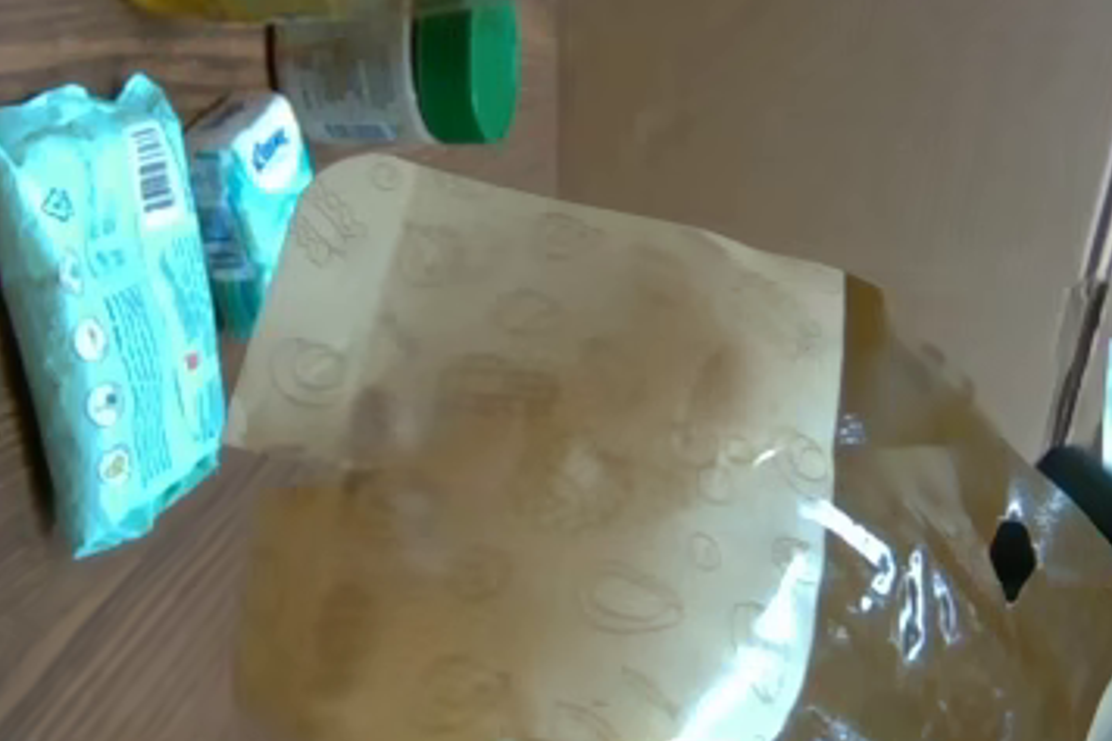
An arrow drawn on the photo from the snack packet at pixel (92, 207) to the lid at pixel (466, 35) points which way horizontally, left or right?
right

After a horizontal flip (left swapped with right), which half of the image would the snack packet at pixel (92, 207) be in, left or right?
right

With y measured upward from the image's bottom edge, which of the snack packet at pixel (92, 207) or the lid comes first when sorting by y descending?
the lid

